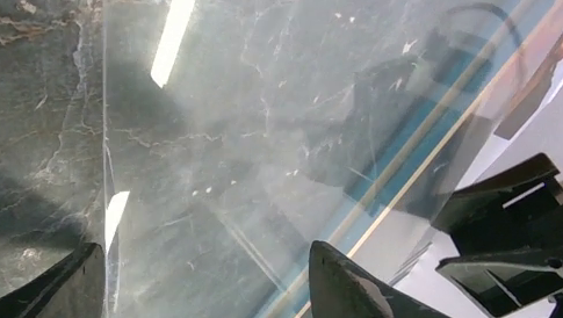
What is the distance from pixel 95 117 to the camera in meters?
0.114

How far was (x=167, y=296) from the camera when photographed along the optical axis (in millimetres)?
209

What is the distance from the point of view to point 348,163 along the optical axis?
278 millimetres

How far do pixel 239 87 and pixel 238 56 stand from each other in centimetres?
1.2

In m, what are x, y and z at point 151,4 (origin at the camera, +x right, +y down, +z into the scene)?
(-0.028, -0.033, 0.107)

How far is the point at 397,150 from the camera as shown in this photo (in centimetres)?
30.9

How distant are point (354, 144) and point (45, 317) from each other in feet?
0.658

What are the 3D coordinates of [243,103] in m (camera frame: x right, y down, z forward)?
(-0.013, -0.017, 0.160)

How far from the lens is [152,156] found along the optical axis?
140 mm

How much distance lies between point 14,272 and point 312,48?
0.115m

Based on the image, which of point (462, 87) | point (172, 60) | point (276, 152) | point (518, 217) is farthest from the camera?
point (518, 217)

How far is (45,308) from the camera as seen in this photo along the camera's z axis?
0.086 meters

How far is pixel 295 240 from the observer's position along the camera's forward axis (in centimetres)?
29.5

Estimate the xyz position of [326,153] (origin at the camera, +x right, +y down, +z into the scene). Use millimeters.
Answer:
(21, -2, 245)

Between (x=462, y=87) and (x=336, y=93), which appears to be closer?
(x=336, y=93)

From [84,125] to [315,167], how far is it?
0.146 meters

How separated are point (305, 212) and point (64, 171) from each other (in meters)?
0.176

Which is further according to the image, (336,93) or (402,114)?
(402,114)

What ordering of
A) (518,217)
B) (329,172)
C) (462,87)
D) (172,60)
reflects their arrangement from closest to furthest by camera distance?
(172,60) → (329,172) → (462,87) → (518,217)

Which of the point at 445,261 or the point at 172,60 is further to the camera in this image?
the point at 445,261

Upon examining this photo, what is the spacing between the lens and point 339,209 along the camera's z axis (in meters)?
0.319

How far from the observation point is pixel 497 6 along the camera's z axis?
29.3cm
